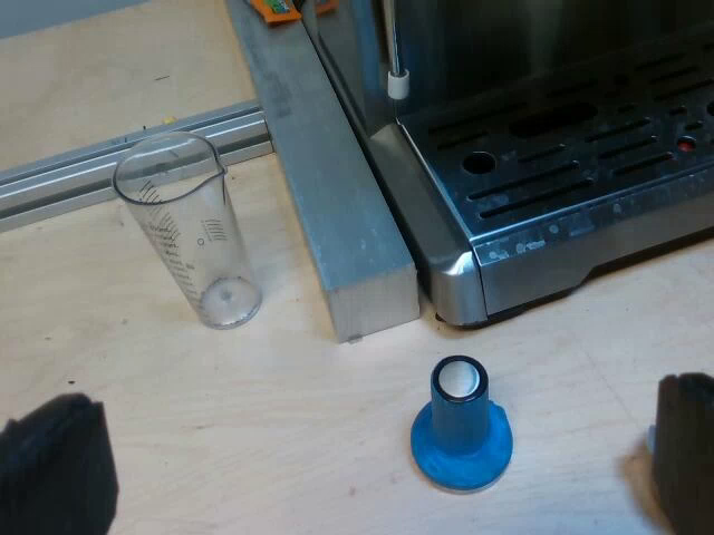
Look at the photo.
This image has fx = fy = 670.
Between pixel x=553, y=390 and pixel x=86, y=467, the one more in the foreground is pixel x=86, y=467.
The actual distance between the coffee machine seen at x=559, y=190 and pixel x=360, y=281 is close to 12.1 cm.
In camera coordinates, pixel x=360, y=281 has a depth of 36.0 cm.
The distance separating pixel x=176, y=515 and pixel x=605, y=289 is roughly 26.6 cm.
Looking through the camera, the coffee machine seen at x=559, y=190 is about 37.5 cm away.
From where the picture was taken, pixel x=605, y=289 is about 39.6 cm away.
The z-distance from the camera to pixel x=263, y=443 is 36.1 cm.
